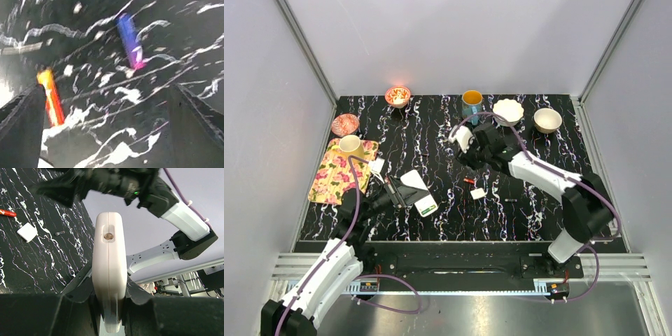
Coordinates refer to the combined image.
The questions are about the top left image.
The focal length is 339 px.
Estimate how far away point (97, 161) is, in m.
0.270
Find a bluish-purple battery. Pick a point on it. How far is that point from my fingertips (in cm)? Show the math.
Where the fingertips would meet: pixel (107, 93), depth ≈ 14.9 cm
Bluish-purple battery: pixel (130, 41), depth ≈ 26.2 cm
Forward = object depth − fingertip depth = 26.2 − 14.9 = 11.3 cm
Right of the fingertips ≈ 1.6 cm
Down from the fingertips ≈ -2.5 cm
Distance = √(forward² + right² + down²) = √(11.3² + 1.6² + (-2.5)²) = 11.7 cm
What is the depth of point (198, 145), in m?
0.096
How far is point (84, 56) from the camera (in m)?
0.264
